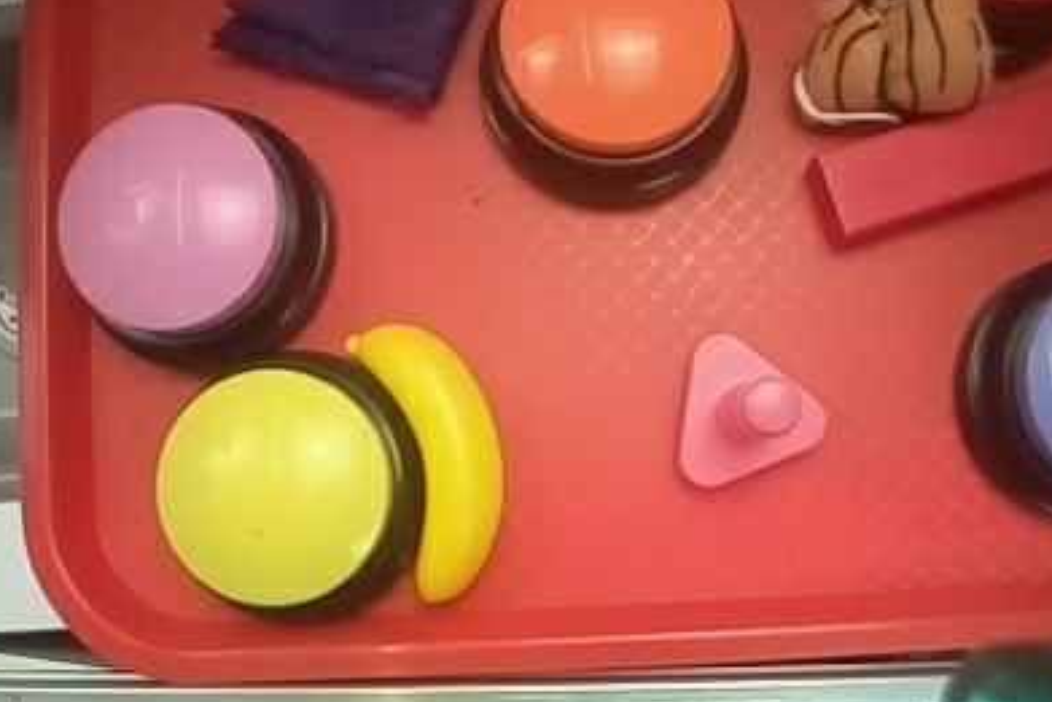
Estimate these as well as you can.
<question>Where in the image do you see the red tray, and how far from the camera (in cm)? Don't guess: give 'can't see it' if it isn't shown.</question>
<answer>(598,286), 29.4 centimetres</answer>
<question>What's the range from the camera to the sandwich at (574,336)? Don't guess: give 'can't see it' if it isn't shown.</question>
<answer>can't see it</answer>
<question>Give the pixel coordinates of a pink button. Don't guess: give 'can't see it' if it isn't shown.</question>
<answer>(181,221)</answer>
